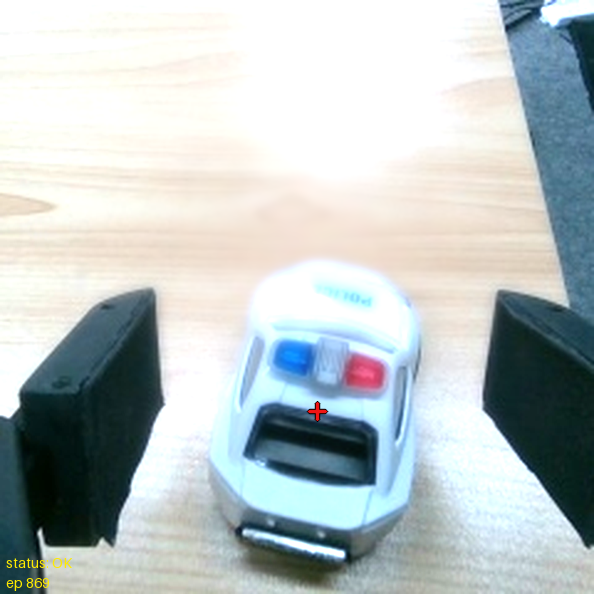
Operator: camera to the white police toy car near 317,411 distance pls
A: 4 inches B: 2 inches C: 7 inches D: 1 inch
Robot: A: 4 inches
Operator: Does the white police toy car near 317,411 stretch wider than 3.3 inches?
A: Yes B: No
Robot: B: No
